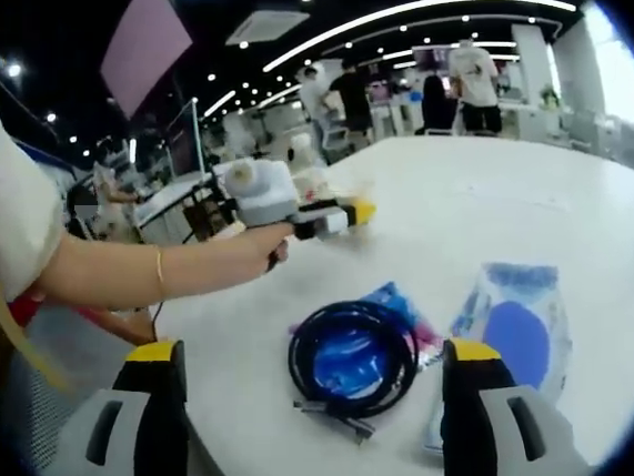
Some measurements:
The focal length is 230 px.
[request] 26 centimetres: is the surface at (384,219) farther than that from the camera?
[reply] yes
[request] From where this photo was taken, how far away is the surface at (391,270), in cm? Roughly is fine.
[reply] 29
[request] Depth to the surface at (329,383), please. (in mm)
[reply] 178
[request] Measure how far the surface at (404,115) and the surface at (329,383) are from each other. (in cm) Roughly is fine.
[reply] 441
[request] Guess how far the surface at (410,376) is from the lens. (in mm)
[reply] 157
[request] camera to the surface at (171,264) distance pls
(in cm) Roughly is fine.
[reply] 23
